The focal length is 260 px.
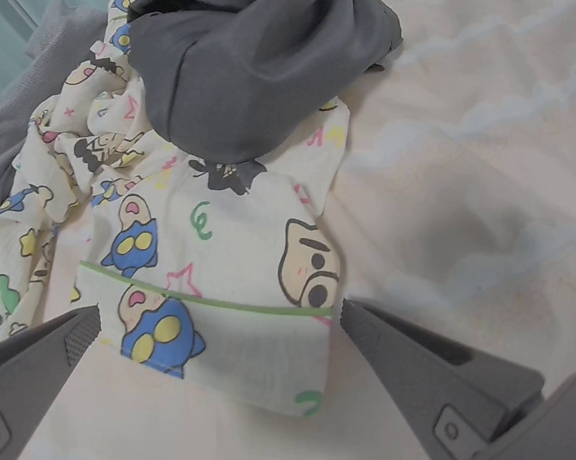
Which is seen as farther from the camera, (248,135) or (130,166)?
(130,166)

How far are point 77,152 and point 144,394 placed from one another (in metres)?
0.168

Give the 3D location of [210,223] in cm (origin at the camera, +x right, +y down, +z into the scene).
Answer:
(-3.9, -0.3, 12.7)

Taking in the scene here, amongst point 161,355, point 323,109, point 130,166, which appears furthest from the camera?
point 130,166

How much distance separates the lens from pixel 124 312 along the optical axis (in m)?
0.117

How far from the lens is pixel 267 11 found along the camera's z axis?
7.8 cm

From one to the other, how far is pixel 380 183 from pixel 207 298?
0.307 feet

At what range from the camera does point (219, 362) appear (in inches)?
3.97

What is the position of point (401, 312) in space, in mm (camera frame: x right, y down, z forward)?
(42, 30, 94)

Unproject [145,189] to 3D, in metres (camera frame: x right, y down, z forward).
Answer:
(-0.091, -0.024, 0.148)

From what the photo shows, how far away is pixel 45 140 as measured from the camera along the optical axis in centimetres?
13.7

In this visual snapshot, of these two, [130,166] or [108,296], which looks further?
[130,166]

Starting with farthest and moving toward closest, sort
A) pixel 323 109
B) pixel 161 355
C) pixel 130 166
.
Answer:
pixel 130 166, pixel 323 109, pixel 161 355

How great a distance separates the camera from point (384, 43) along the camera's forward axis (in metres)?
0.127

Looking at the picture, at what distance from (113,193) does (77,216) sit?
0.160 feet

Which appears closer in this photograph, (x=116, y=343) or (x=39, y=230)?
(x=116, y=343)

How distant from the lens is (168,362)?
0.340ft

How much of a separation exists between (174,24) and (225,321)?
0.524ft

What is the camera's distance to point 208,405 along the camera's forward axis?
9.4 centimetres

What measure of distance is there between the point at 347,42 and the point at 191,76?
0.074 meters

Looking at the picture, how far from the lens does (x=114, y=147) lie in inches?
6.02

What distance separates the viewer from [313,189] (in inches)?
4.58

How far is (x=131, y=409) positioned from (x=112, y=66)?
0.248m
